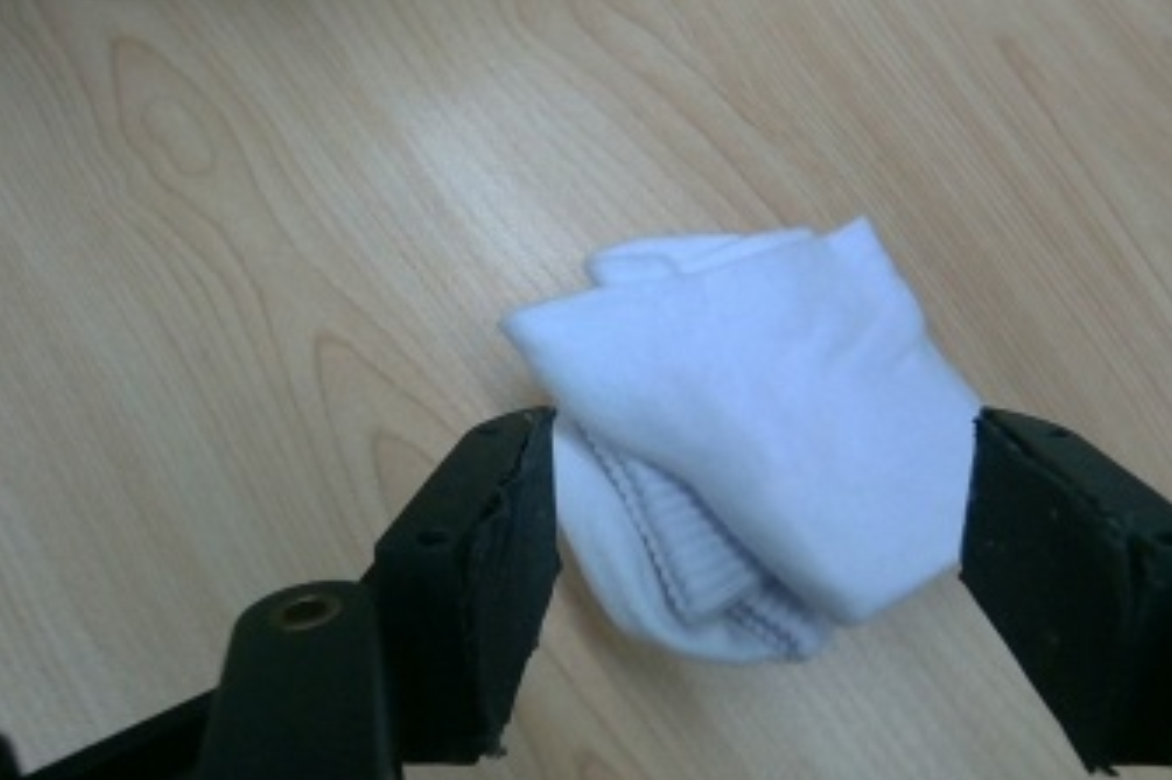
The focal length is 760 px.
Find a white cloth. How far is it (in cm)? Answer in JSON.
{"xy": [767, 407], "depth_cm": 15.7}
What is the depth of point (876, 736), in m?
0.183
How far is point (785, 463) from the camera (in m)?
0.154
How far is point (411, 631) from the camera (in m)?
0.067
